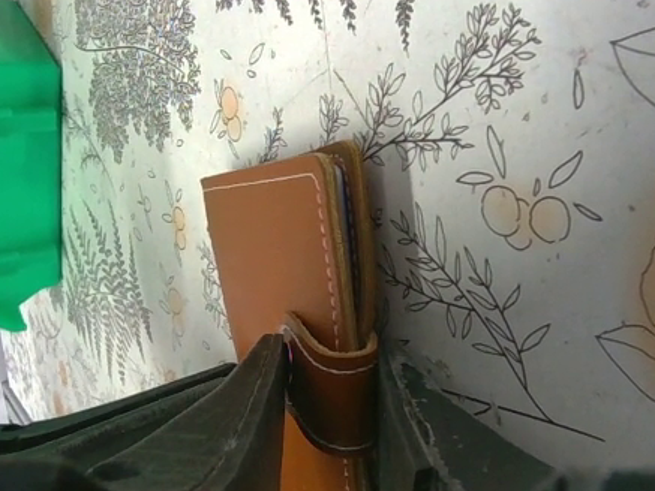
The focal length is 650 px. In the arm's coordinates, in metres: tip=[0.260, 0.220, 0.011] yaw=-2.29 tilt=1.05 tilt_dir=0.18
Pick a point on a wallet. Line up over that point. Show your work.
Wallet: at (288, 205)
Going straight down, the gripper lands at: (375, 338)
Gap right in the image ≈ -0.007 m
Gap up in the image ≈ 0.034 m
Image right, in the arm's axes = (cos(yaw), sin(yaw)) = (cos(-2.29), sin(-2.29)) = (-0.659, -0.752)
Image up, in the arm's axes = (-sin(yaw), cos(yaw)) = (0.752, -0.659)
Move = gap right · image right + gap up · image up = -0.007 · (-0.659, -0.752) + 0.034 · (0.752, -0.659) = (0.030, -0.017) m
New position = tip + move = (0.260, 0.220) + (0.030, -0.017) = (0.290, 0.203) m
Length of the move = √(0.030² + (-0.017)²) = 0.034 m
Lined up to begin with (within 0.02 m)? 0.034 ≥ 0.02, so no
